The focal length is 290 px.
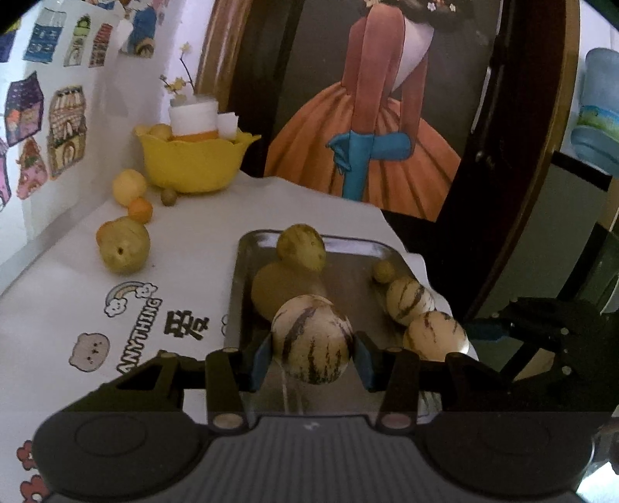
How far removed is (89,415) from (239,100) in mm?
800

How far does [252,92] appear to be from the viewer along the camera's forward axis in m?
0.656

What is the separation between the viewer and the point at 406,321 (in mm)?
253

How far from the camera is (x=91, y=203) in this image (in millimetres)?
308

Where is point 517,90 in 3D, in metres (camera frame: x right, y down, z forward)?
(0.663, -0.573, 0.610)

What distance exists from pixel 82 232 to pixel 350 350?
0.340 metres

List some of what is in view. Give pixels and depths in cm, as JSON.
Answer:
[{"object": "bench", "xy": [186, 248], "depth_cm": 30.7}, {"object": "striped melon", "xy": [312, 339], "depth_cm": 14.3}]

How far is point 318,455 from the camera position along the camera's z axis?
0.153 ft

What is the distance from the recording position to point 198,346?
0.201 meters

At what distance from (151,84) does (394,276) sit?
517mm

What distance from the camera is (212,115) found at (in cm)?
38.8

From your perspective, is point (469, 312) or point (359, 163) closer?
point (359, 163)

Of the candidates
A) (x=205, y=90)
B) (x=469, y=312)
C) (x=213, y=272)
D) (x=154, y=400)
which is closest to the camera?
(x=154, y=400)

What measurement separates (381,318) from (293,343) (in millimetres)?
156

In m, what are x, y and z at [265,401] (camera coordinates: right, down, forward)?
(-0.031, 0.090, 0.177)

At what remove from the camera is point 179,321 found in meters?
0.216

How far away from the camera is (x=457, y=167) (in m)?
0.815

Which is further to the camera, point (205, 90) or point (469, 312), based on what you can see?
point (469, 312)
